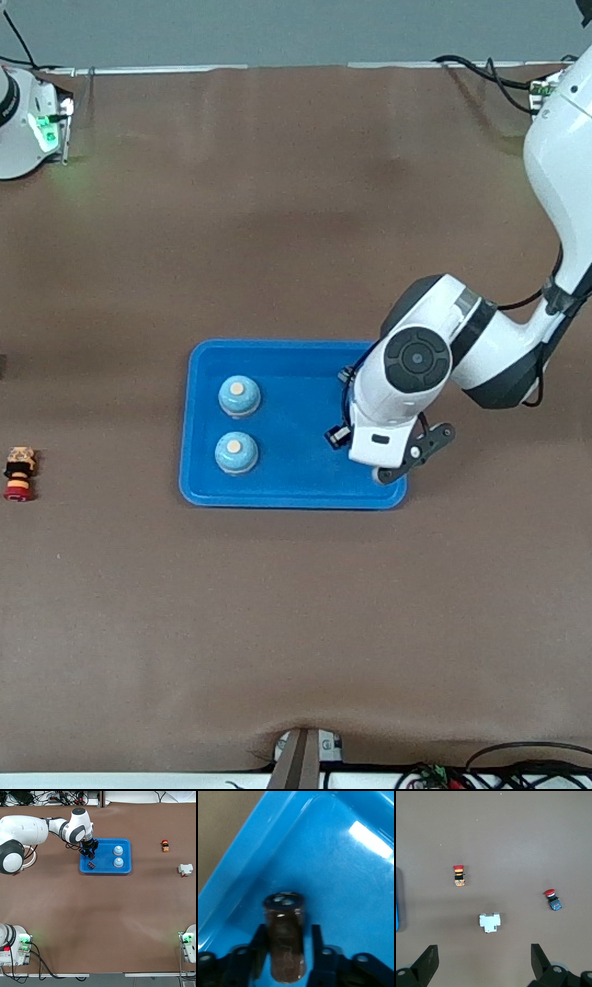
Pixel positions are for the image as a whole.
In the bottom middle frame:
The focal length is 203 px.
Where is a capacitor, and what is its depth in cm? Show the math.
Pixel: (285, 940)
Edge pixels: (269, 938), (303, 937)
Apparent size = √((303 - 269)² + (938 - 937)²) = 34 px
Real size ≈ 2.3 cm
Depth = focal length × real size / apparent size = 203 × 2.3 / 34 = 13.7 cm
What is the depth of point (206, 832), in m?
0.14
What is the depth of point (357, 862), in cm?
15.0
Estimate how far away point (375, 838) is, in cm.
14.5
